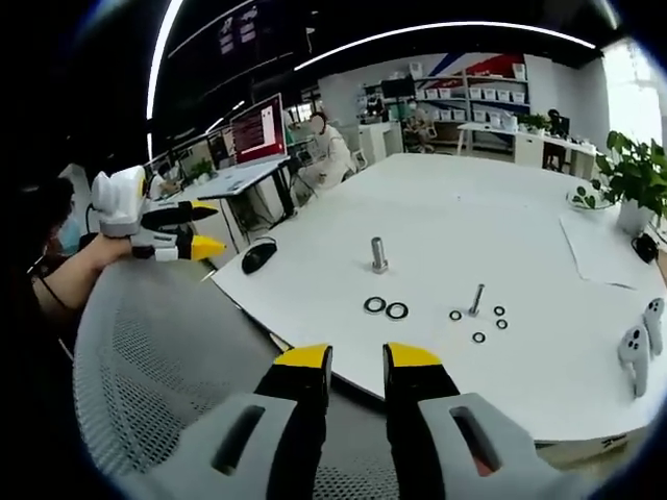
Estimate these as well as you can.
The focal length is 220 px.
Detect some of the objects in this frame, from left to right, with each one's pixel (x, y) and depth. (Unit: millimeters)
black computer mouse: [257, 255], 518 mm
computer monitor: [257, 132], 730 mm
white storage bin: [459, 115], 4271 mm

